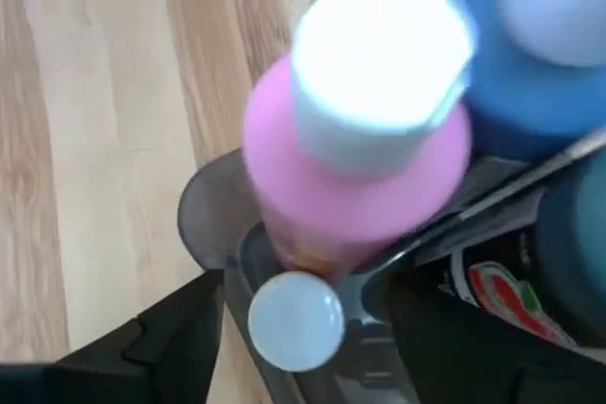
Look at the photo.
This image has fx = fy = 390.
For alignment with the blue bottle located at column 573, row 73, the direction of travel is right.
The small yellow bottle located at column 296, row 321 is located 1.2 cm from the end effector's fingertips.
